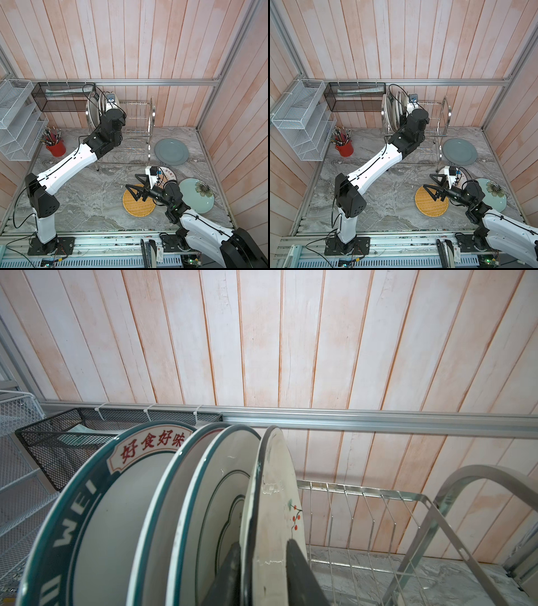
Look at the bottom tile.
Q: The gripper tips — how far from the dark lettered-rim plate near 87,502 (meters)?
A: About 0.106 m.
